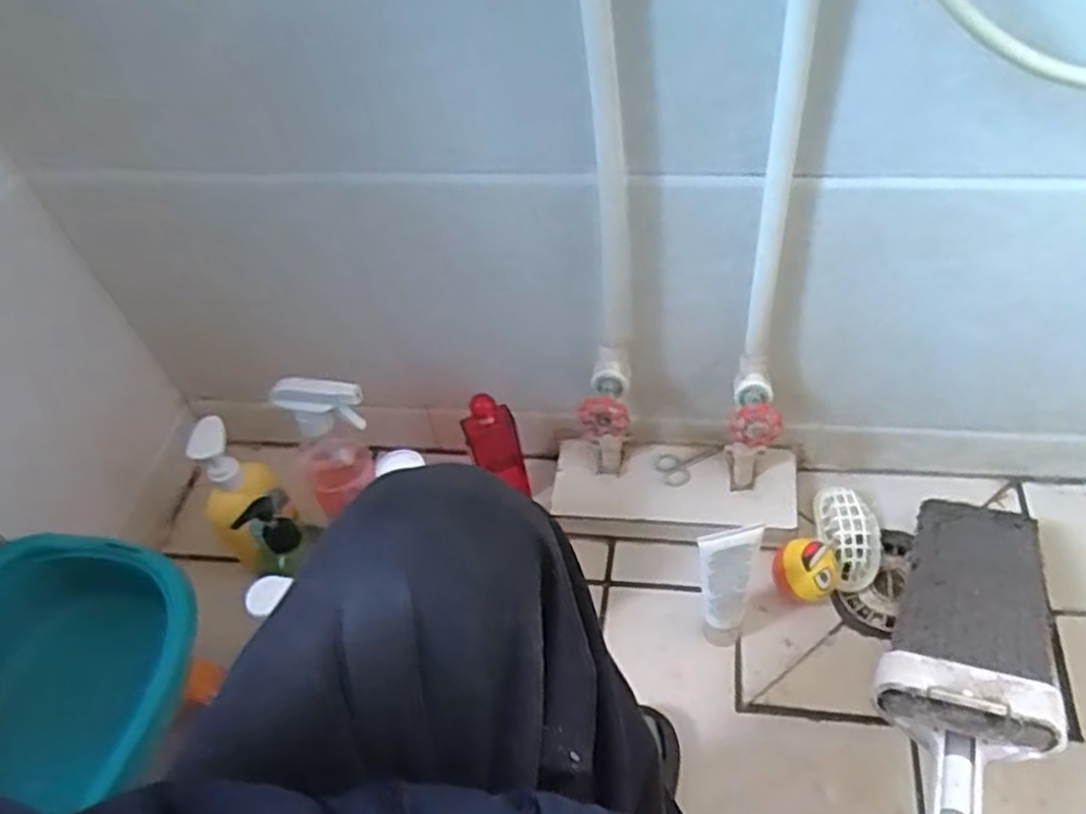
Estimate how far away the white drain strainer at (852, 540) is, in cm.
86.7
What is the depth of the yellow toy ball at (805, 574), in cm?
81.9
